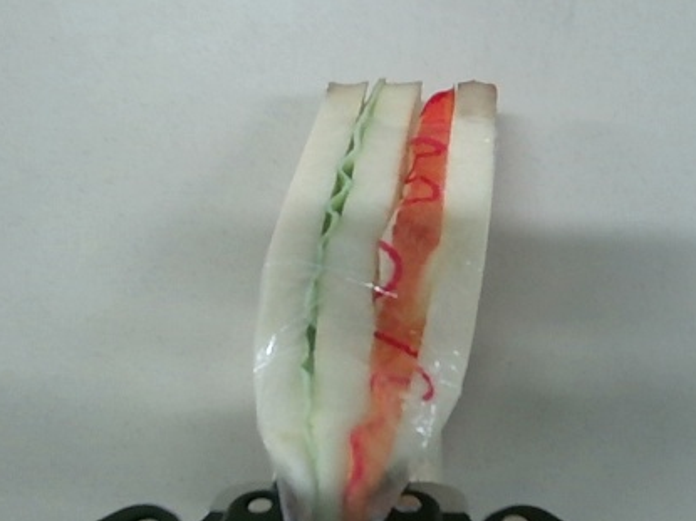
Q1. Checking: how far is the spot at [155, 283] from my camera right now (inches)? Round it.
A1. Approx. 9 in

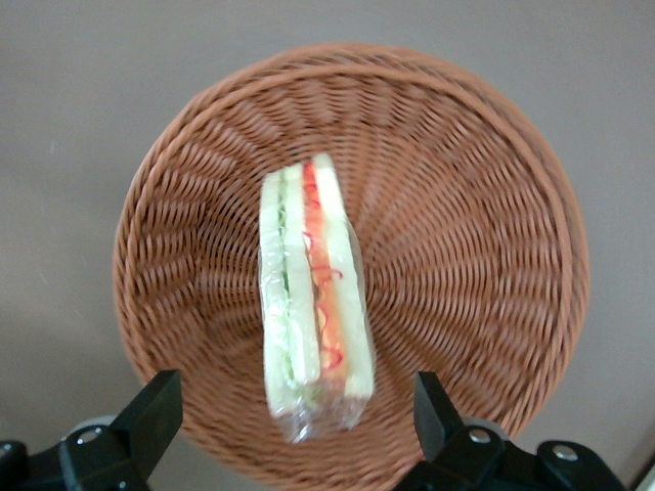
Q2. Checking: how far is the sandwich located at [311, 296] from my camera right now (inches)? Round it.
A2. Approx. 8 in

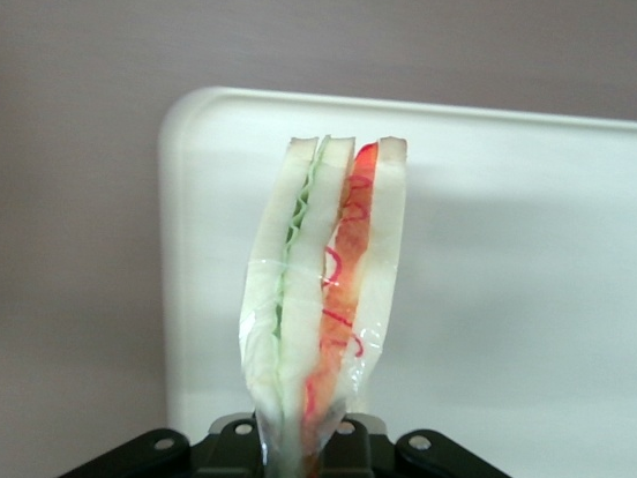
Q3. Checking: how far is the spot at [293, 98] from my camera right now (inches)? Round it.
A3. Approx. 10 in

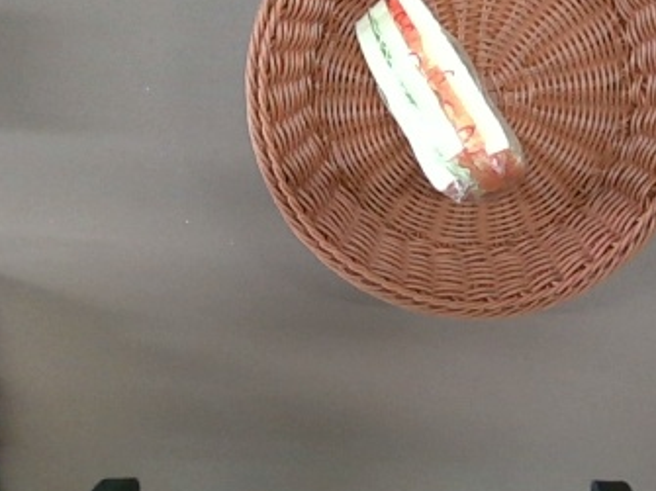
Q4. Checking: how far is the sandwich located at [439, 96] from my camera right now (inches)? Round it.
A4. Approx. 17 in

